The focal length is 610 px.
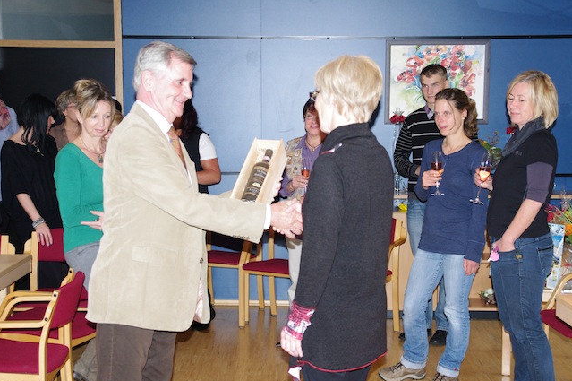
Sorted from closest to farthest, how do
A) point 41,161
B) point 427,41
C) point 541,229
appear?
1. point 541,229
2. point 41,161
3. point 427,41

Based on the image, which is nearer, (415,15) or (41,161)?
(41,161)

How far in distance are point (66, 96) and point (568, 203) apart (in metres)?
3.75

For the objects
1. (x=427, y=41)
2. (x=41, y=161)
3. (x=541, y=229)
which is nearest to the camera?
(x=541, y=229)

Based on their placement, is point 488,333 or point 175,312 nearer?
point 175,312

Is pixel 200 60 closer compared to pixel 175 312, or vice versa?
pixel 175 312

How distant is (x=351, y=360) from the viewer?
2.16 metres

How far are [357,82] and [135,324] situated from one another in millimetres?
1246

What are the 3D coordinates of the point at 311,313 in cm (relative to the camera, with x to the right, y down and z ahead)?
(9, 43, 213)

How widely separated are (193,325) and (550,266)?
2986 millimetres

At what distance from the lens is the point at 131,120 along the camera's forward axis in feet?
7.79

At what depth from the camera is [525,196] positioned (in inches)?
125

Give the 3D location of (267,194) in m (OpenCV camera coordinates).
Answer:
(-0.09, 0.02, 2.77)

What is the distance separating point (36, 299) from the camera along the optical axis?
3.22 metres

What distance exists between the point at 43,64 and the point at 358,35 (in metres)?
3.00

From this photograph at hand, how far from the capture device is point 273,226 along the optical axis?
2574 mm

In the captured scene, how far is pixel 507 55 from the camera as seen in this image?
5638 millimetres

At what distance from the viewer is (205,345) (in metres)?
4.74

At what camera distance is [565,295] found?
2722mm

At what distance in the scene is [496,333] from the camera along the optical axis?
5.07 metres

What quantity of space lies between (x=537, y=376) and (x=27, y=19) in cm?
540

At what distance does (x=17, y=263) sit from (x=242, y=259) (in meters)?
2.21

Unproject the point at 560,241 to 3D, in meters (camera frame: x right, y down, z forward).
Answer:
(1.71, 0.32, 3.77)
